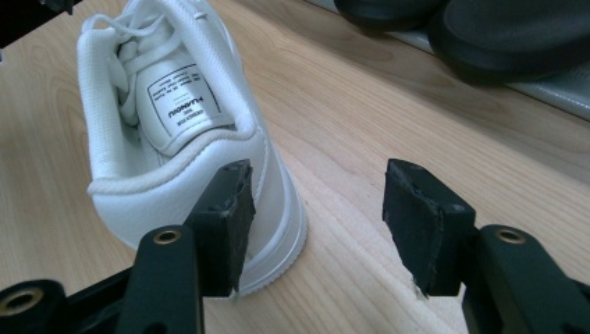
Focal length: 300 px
Q1. Need the closer of the surface at column 369, row 50 and the surface at column 561, row 48 to the camera.
A1. the surface at column 561, row 48

Q2. Where along the depth axis is the surface at column 277, row 313, counting from the camera? Round it.
A2. 16 cm

Q3. Give the 3D distance separating the black shoes at column 516, row 34 and the surface at column 409, row 311. Round it.
A3. 16 cm

Q4. How much is the distance from the surface at column 564, row 260 to the surface at column 369, row 50? Round it.
A4. 18 cm

Q5. For this image, determine the depth of the black shoes at column 516, row 34. Round it.
A5. 17 cm

Q6. Ranking the surface at column 426, row 227 and the surface at column 409, row 311 by distance from the camera, which comes out farther?
A6. the surface at column 409, row 311

